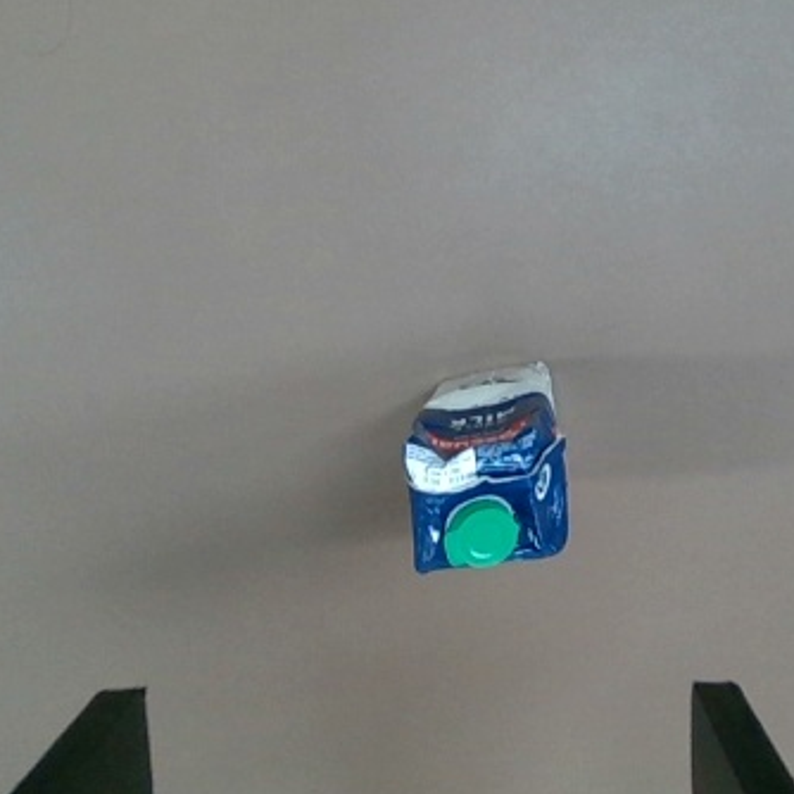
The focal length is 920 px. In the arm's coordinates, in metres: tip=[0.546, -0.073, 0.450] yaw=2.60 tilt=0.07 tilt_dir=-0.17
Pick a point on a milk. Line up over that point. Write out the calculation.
Milk: pixel (481, 498)
Going straight down, the gripper lands at: (502, 358)
Offset right in the image ≈ -0.004 m
Offset up in the image ≈ -0.036 m
Image right, in the arm's axes = (cos(yaw), sin(yaw)) = (cos(2.60), sin(2.60)) = (-0.857, 0.516)
Image up, in the arm's axes = (-sin(yaw), cos(yaw)) = (-0.516, -0.857)
Move = offset right · image right + offset up · image up = -0.004 · (-0.857, 0.516) + (-0.036) · (-0.516, -0.857) = (0.022, 0.029) m
New position = tip + move = (0.546, -0.073) + (0.022, 0.029) = (0.568, -0.044) m
Length of the move = √(0.022² + 0.029²) = 0.036 m
Already lined up (within 0.02 m)? 0.036 ≥ 0.02, so no
